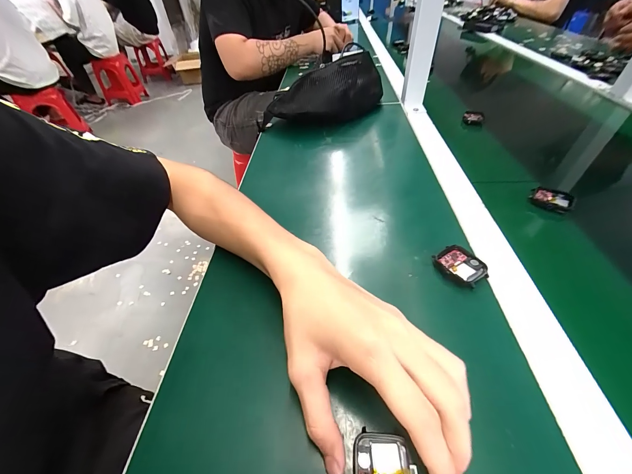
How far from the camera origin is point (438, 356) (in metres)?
0.174

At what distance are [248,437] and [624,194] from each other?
157.5 cm

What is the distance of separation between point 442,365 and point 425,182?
411 mm

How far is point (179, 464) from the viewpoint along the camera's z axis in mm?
197

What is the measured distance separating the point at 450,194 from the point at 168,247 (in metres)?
1.322

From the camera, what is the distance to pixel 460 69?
5.601ft

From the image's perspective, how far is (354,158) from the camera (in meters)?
0.469

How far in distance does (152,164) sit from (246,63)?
2.405 ft

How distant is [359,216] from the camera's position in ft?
1.854

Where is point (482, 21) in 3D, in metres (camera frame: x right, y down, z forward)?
(0.728, -0.940, 1.181)

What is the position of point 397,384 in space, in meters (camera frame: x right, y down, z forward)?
(0.047, 0.085, 0.156)

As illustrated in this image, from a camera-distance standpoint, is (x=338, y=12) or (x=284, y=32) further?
(x=338, y=12)

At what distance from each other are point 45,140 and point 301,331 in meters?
0.264

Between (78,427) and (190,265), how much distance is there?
104.3 cm

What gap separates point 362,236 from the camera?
592 millimetres

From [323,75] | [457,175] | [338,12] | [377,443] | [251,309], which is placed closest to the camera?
[377,443]

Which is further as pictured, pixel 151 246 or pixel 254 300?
pixel 151 246

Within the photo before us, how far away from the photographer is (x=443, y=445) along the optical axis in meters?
0.146

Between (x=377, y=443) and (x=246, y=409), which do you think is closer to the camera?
(x=377, y=443)

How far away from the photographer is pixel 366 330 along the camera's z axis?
17.1 centimetres

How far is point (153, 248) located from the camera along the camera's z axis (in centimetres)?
137.5

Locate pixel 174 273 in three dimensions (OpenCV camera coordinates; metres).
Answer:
(-0.656, 0.170, 1.251)

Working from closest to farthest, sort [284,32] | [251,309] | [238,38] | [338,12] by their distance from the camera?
[251,309]
[238,38]
[284,32]
[338,12]
